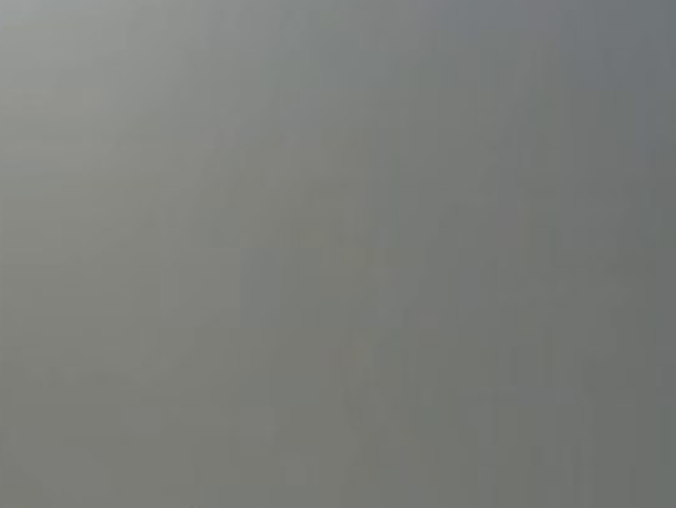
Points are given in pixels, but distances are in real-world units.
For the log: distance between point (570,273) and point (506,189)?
Approximately 1.8 in.
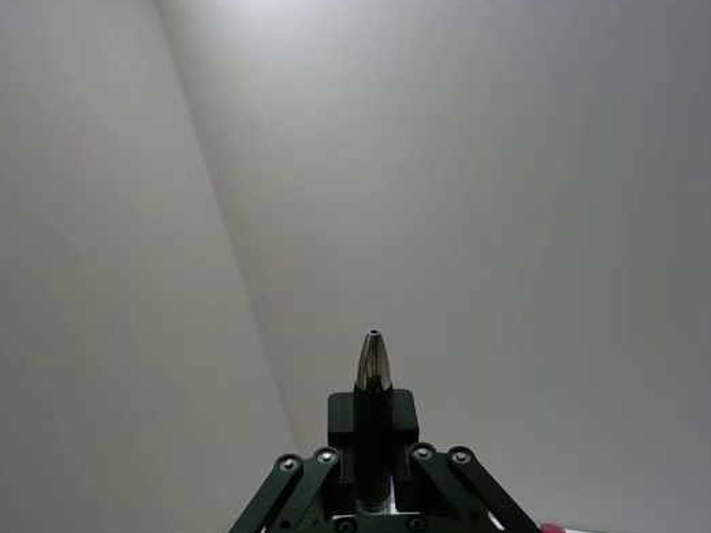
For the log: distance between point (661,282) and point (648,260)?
Approximately 0.8 in.
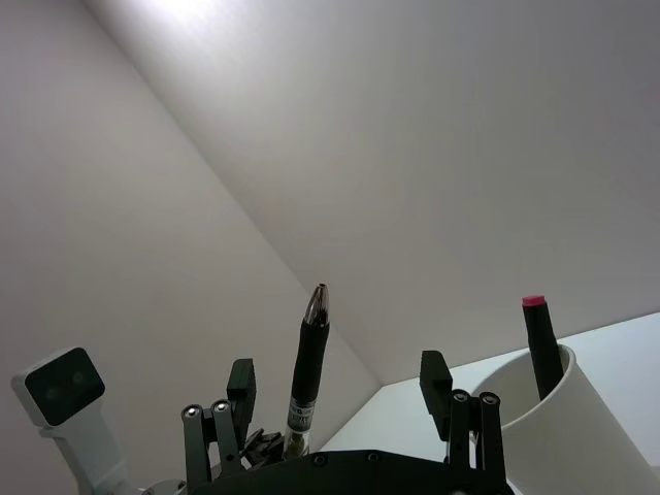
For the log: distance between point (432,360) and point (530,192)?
Approximately 16.3 in.
